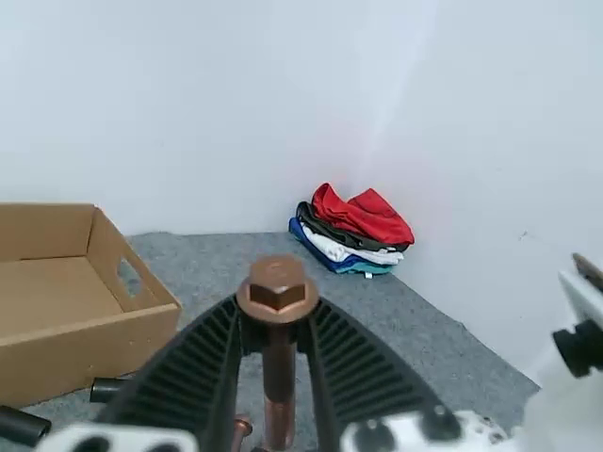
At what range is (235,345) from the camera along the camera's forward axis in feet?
0.360

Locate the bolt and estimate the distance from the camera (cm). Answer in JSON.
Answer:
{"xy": [275, 287], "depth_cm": 10.4}

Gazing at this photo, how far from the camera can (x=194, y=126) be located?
566 mm

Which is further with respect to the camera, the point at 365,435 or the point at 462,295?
the point at 462,295

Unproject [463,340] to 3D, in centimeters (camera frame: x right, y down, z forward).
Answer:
(25.5, 17.9, 66.9)

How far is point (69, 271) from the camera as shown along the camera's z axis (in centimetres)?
46.0

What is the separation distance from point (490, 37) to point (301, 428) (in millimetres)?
624

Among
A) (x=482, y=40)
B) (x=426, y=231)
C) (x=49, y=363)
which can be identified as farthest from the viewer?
(x=426, y=231)

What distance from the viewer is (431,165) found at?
2.439ft

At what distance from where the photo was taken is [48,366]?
30.4 centimetres

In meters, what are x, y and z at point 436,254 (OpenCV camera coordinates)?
(0.238, 0.049, 0.743)

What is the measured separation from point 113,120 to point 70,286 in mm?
194

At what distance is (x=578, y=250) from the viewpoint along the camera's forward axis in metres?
0.589

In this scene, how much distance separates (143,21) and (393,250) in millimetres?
521

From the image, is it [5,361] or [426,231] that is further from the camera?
[426,231]

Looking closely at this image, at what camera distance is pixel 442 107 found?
28.51 inches

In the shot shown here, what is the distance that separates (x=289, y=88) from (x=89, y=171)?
30.4 centimetres

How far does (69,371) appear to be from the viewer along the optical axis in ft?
1.051
